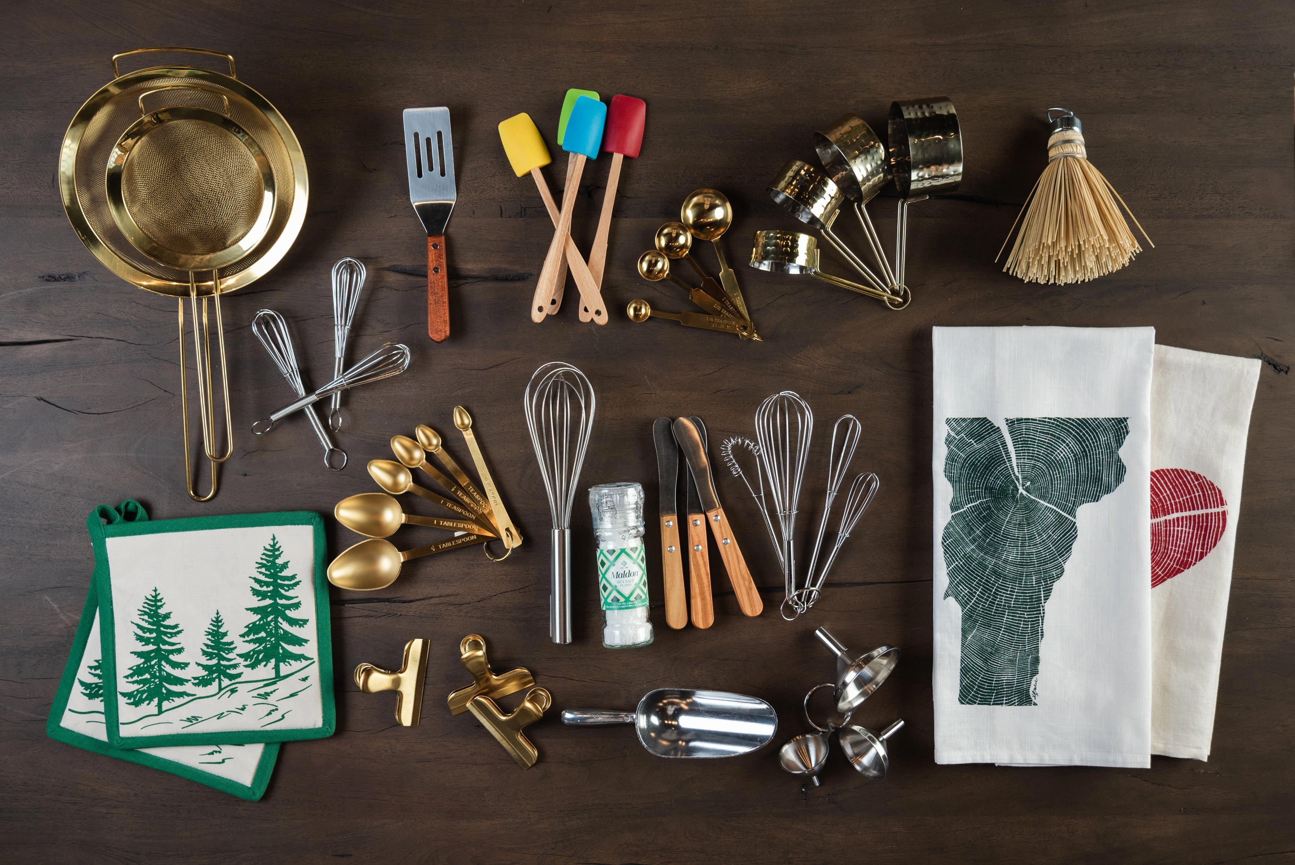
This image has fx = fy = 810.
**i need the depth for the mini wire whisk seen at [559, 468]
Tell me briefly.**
About 0.715 m.

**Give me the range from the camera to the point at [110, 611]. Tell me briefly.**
Its depth is about 0.704 m.

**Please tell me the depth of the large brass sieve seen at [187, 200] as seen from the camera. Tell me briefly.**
Maybe 0.682 m.

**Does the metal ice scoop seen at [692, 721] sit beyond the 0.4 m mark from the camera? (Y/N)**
Y

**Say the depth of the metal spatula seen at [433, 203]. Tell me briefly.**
Approximately 0.703 m.

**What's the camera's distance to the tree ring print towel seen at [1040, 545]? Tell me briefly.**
About 0.694 m.

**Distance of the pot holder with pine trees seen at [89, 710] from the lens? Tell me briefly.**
I'd say 0.715 m.

